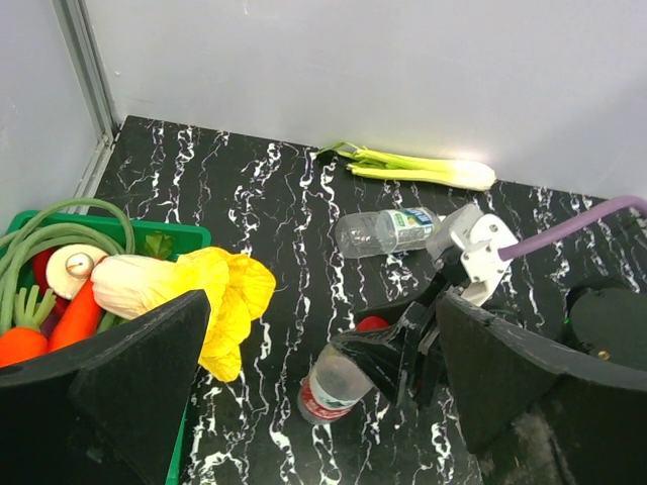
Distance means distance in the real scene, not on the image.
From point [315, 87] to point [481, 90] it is 11.2 inches.
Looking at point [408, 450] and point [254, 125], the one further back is point [254, 125].
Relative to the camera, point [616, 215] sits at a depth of 34.7 inches.
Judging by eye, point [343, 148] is 30.4 inches from the camera.
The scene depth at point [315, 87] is 26.3 inches.
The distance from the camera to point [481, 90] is 26.5 inches.
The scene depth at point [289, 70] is 25.3 inches.
